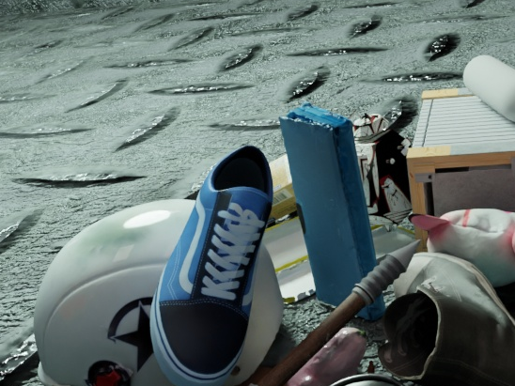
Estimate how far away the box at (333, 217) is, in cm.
90.2
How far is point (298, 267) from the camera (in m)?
1.041
